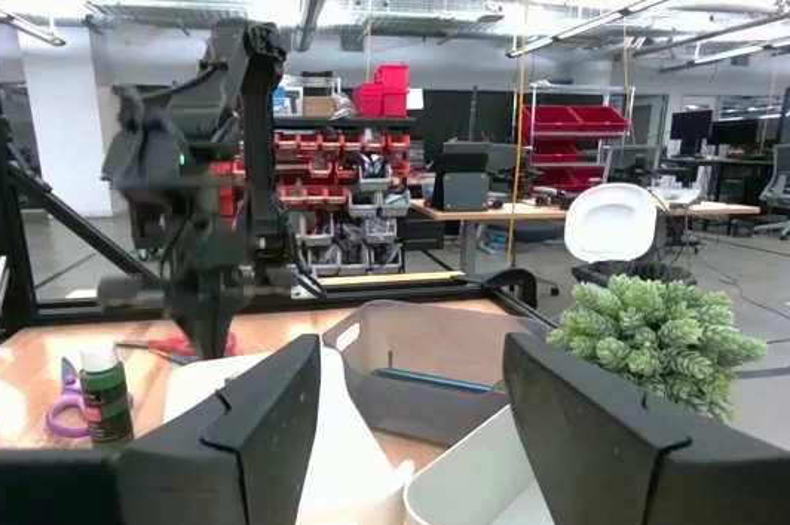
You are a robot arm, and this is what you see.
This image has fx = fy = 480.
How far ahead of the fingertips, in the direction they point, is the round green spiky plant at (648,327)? 23.5 cm.
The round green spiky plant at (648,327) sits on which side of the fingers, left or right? Right.
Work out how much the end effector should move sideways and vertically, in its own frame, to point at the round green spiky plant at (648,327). Right: 21.0 cm; down: 11.6 cm.
